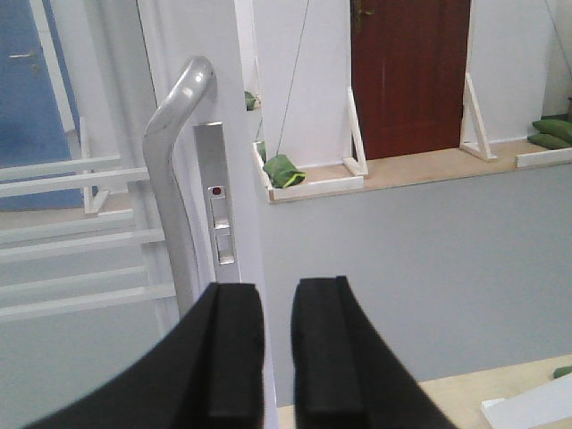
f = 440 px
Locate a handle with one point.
(174, 179)

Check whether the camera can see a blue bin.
no

